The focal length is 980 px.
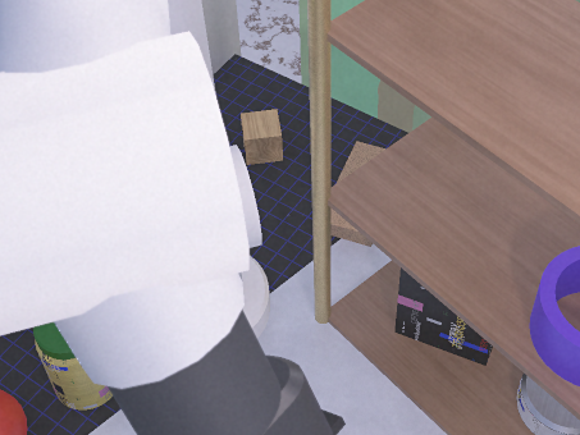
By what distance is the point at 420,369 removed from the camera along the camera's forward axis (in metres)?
0.951

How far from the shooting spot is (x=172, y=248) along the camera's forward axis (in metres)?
0.339

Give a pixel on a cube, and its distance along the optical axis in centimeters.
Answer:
(261, 137), 110.0 centimeters

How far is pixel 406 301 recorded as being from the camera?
3.038 ft

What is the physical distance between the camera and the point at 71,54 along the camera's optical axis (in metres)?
0.348

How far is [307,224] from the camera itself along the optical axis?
1075 mm

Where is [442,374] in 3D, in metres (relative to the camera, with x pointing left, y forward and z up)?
(-0.146, 0.947, -0.150)

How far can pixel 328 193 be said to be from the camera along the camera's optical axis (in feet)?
2.742

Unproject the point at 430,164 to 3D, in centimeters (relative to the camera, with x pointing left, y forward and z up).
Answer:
(-12.5, 86.3, 4.7)

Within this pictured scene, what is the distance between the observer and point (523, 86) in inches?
25.73

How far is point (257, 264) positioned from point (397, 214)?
0.219 m

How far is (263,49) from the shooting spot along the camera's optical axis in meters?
2.547

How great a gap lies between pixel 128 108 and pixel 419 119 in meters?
1.103
